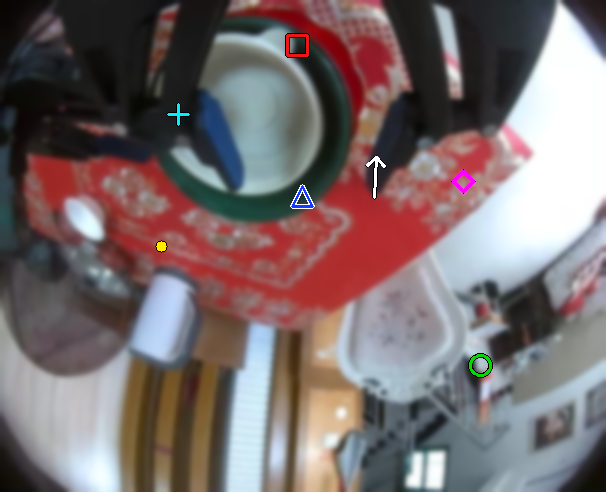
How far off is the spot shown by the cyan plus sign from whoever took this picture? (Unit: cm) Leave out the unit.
6
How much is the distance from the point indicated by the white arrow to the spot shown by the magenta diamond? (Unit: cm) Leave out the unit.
28
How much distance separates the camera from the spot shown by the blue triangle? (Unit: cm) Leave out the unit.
18
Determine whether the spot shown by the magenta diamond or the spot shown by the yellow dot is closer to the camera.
spot shown by the magenta diamond
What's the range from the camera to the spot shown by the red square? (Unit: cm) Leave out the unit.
10
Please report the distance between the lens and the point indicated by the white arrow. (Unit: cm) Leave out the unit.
10
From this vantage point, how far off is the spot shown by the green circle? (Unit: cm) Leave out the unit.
182
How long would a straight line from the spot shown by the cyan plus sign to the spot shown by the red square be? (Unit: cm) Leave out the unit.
9
